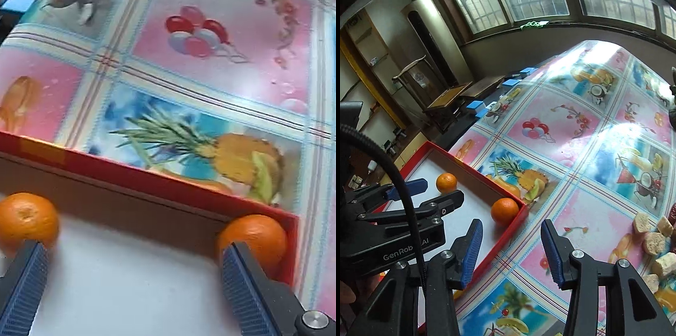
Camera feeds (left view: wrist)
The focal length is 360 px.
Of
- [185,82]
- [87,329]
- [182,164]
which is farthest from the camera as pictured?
[185,82]

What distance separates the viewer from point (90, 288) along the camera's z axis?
0.17 m

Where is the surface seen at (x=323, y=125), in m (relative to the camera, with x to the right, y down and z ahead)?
(0.107, -0.028, 0.232)

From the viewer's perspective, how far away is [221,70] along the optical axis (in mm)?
243

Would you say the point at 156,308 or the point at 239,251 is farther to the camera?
the point at 156,308

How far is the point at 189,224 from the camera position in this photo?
19.2 centimetres

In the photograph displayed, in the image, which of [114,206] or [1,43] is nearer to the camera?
[114,206]

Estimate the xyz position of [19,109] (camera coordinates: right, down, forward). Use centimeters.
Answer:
(-9.2, -3.6, 21.1)

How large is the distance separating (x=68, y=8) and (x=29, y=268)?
0.19 m

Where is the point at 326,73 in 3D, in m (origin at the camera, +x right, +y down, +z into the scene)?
(0.122, -0.071, 0.253)

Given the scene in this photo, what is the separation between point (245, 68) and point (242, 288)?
18.4 centimetres

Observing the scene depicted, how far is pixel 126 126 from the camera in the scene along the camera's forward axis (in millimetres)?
220

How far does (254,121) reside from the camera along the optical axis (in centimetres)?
23.0

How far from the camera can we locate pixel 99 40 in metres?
0.23

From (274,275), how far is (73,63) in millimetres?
173

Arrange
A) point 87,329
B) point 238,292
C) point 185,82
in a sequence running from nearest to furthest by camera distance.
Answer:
point 238,292
point 87,329
point 185,82

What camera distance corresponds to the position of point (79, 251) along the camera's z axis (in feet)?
0.58

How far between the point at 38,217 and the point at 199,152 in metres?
0.10

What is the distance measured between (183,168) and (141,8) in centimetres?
11.7

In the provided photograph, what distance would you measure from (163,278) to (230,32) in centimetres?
17.8

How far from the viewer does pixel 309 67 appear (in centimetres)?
25.5

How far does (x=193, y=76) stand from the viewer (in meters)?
0.24

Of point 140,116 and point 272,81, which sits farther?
point 272,81
